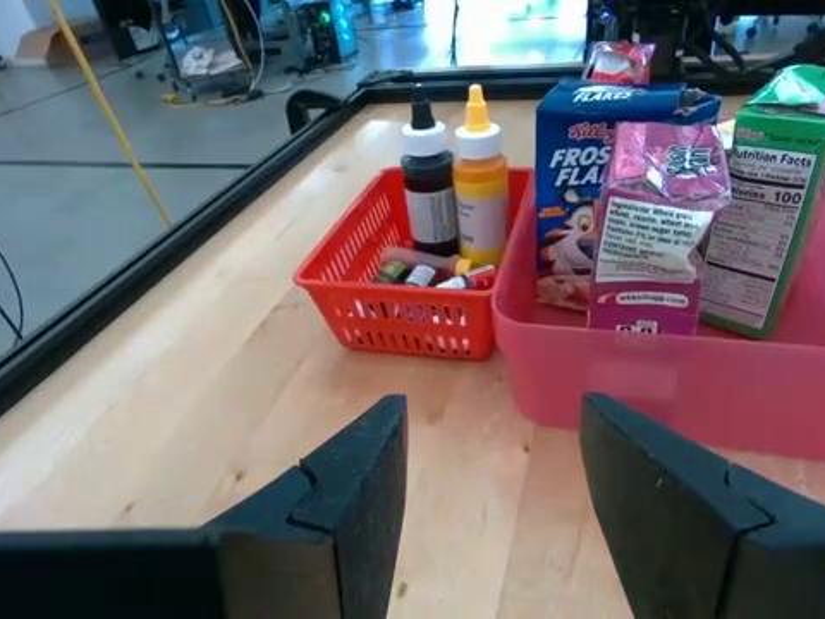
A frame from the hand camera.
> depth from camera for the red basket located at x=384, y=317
30.0 centimetres
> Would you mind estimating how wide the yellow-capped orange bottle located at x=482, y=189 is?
3.3 centimetres
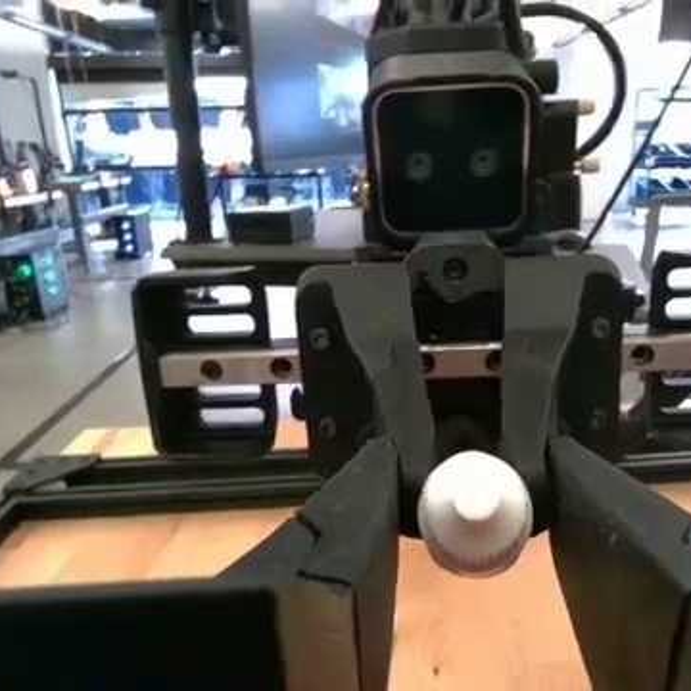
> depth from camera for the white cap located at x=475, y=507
9.4 centimetres
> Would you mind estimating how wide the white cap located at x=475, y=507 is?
1.7 centimetres
